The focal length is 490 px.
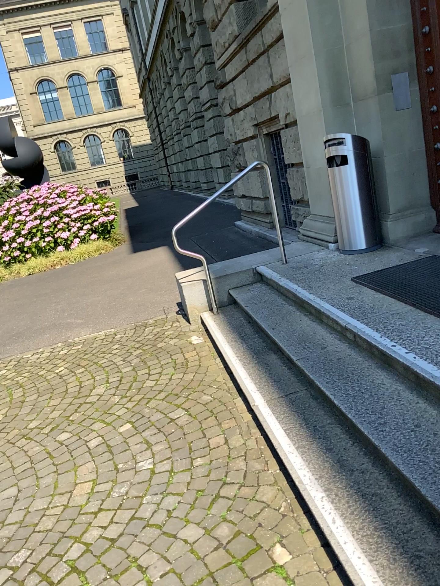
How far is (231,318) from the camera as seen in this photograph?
4.24 meters

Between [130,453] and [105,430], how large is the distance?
38 cm

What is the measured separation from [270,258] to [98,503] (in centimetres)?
309

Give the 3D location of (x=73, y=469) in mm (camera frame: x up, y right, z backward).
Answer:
(-1024, -815, -2727)

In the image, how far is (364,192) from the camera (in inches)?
176

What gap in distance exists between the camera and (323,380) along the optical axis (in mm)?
2664

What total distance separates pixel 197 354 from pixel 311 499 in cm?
204

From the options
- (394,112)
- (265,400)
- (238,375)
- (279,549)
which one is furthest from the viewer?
(394,112)

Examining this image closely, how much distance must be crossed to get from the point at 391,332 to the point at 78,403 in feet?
7.30

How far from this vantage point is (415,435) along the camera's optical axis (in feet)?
6.44

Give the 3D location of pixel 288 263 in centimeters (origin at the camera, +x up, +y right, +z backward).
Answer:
(22, 65, -454)

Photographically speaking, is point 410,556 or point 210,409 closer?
point 410,556

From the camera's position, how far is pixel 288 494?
2.14m

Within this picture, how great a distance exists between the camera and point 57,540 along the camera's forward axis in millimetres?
2195

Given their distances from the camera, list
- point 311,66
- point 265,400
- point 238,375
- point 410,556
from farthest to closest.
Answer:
point 311,66
point 238,375
point 265,400
point 410,556

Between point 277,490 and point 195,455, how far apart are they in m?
0.58

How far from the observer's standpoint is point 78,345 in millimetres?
4777

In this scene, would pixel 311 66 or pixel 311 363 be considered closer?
pixel 311 363

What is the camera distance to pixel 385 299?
305 centimetres

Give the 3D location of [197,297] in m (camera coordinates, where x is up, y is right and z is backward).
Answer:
(-0.11, -0.21, -4.73)

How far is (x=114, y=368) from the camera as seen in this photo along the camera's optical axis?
4031 millimetres

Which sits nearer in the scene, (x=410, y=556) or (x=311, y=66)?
(x=410, y=556)

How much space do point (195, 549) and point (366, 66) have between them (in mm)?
3940
